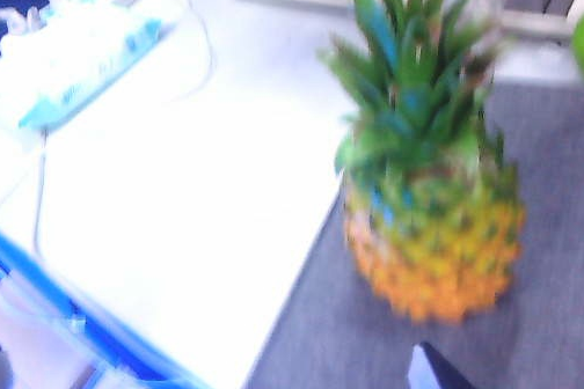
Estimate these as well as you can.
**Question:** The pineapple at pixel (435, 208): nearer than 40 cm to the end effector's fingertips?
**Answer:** Yes

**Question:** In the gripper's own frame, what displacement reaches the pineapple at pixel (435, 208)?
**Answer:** 9.3 cm to the right, 8.3 cm down, 14.9 cm forward

